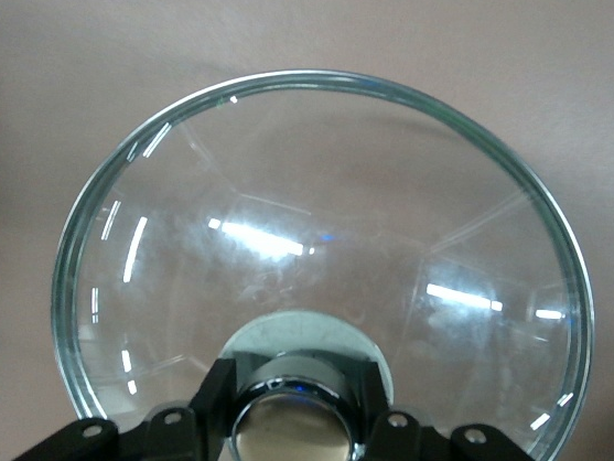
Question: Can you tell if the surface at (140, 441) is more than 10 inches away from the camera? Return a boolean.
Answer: False

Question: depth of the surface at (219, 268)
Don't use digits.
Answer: Thirteen inches.

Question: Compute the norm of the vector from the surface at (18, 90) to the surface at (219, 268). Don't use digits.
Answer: Seven inches.

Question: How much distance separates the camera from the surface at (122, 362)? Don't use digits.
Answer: Fourteen inches.

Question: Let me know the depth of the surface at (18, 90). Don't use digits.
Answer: Twelve inches.

